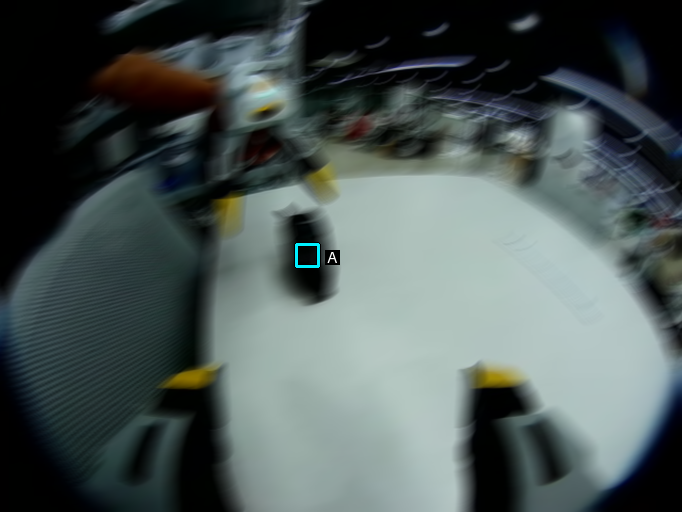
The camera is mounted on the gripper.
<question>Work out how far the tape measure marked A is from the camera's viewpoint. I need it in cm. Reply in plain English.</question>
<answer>Roughly 25.9 cm.</answer>
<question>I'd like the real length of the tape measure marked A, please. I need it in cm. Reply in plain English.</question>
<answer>I'd guess 11.2 cm.</answer>
